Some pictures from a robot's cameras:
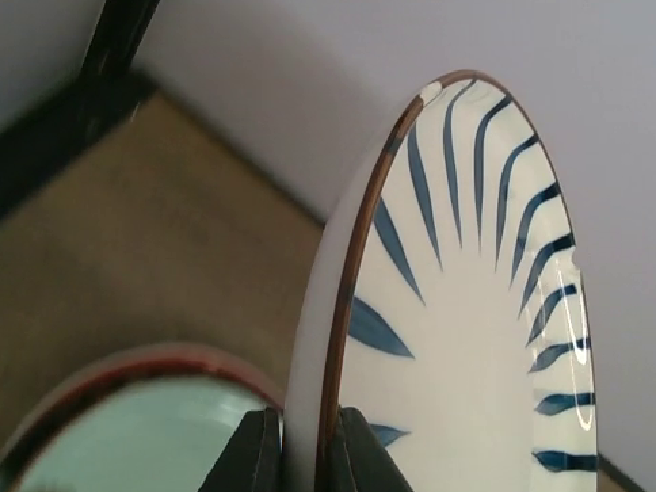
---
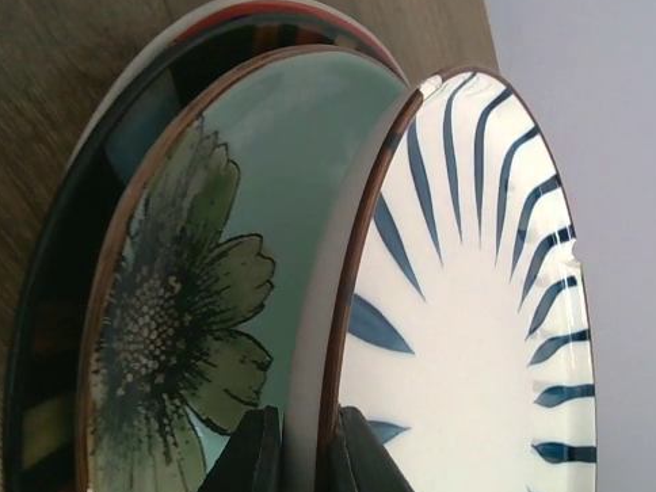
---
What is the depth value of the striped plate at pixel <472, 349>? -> 16.1 cm
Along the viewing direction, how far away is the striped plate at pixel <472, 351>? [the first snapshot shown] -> 16.0 cm
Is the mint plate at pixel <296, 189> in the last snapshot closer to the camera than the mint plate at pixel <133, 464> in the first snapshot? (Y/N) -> Y
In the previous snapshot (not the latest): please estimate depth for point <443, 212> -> 15.0 cm
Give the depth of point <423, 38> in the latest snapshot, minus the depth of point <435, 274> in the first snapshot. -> 16.1 cm
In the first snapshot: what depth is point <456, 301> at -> 15.3 cm
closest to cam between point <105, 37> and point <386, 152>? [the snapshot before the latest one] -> Point <386, 152>
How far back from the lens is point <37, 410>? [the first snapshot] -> 27.1 cm
